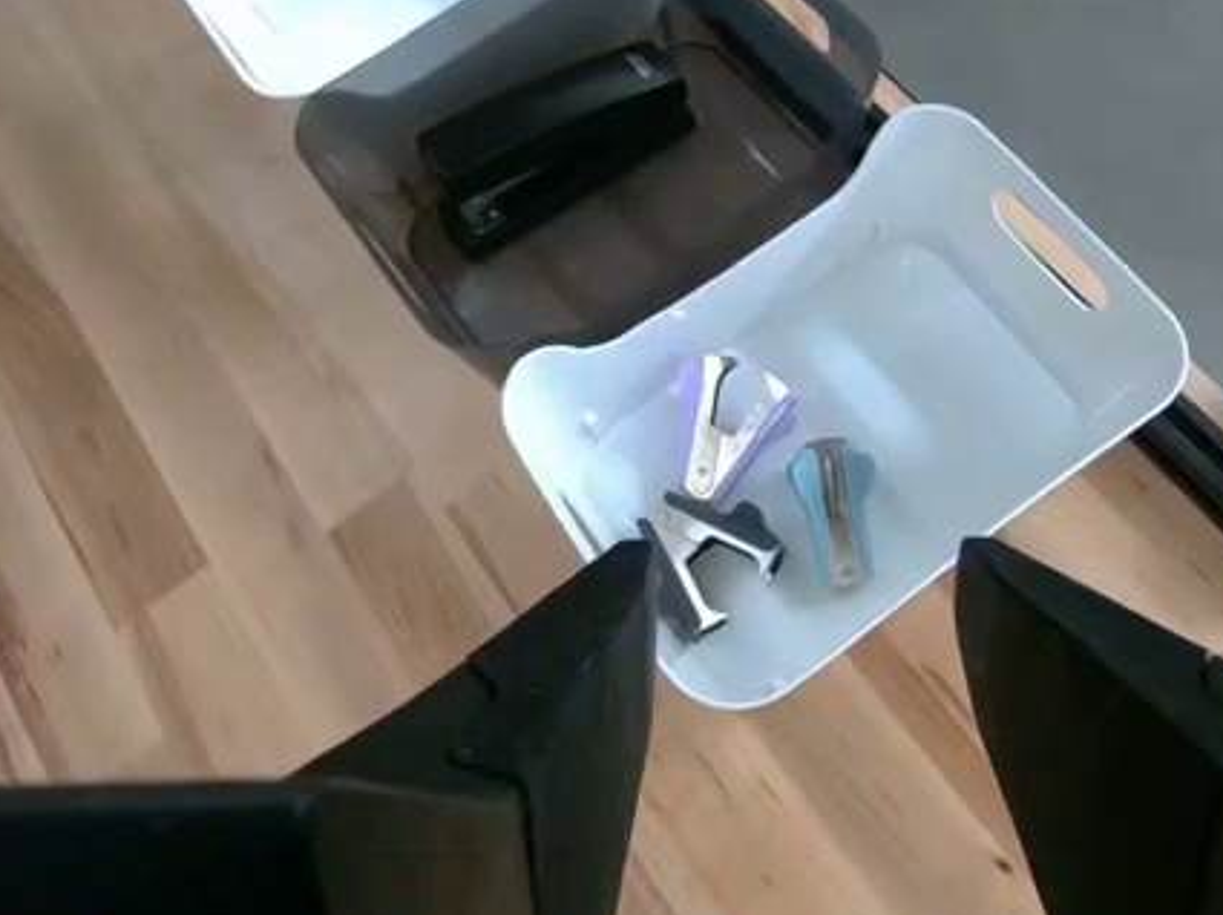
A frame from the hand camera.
Q1. If this photo were mirrored left to right, would the part of the white bin at x=948, y=361 end up on the right half?
[a] no [b] yes
A1. [a] no

Q2. To blur out the part of the white bin at x=948, y=361 for privacy, which half of the image should I blur, left or right?
[a] right [b] left
A2. [a] right

